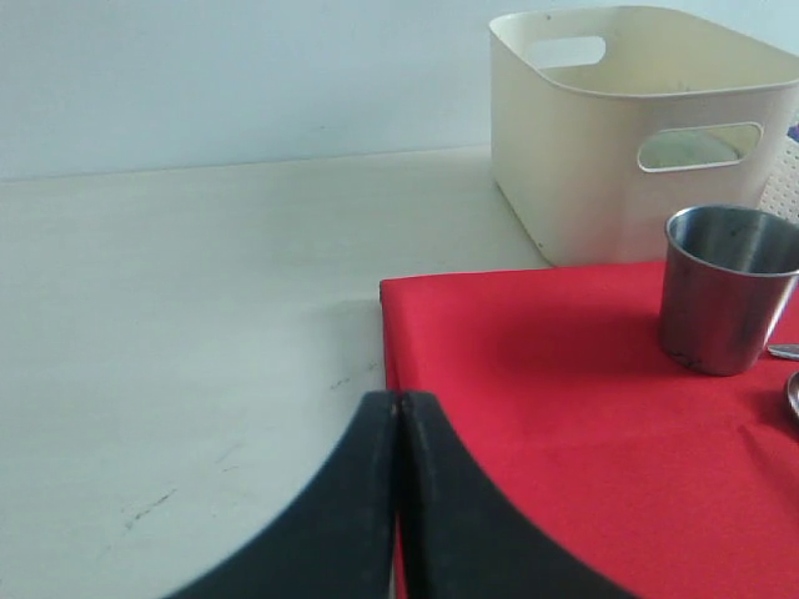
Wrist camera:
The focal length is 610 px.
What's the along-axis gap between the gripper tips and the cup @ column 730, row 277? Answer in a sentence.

In the pointing direction, the distance still to close between the jaws and the cup @ column 730, row 277 is 21.5cm.

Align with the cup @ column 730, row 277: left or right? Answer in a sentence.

With respect to the fingers, the cup @ column 730, row 277 is located on the right.

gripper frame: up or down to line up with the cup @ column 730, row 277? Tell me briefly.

You'd move down.

